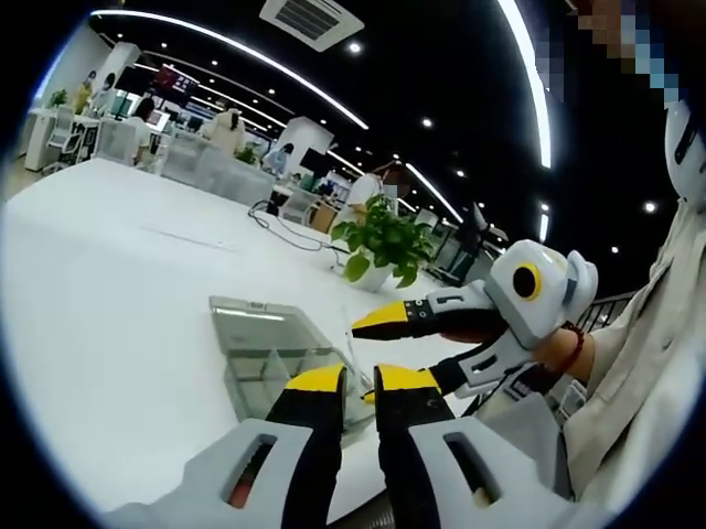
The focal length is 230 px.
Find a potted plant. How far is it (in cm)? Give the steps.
Pixel: (388, 245)
Endpoints: (345, 223), (417, 273)
Span in the image = sqrt((417 - 345)**2 + (273 - 223)**2) = 88 px
True span ~ 29.2 cm
Depth = focal length * true span / span in the image = 230 * 29.2 / 88 = 76.3 cm
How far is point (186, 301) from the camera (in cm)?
27.9
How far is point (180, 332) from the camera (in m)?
0.223
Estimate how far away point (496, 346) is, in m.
0.148
